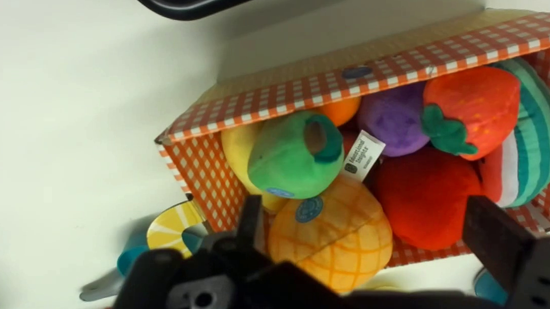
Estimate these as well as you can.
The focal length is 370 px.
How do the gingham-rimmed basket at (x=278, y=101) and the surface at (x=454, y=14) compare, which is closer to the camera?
Going with the gingham-rimmed basket at (x=278, y=101).

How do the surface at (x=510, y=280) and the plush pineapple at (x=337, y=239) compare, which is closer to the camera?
Going with the surface at (x=510, y=280).

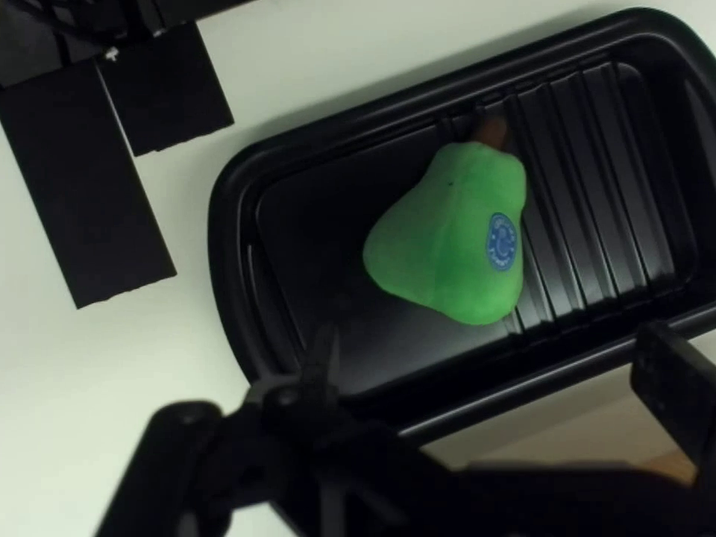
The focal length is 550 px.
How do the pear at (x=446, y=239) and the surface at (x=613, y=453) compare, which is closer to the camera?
Going with the pear at (x=446, y=239).

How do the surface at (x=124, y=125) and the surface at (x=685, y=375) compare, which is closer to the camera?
Going with the surface at (x=685, y=375).

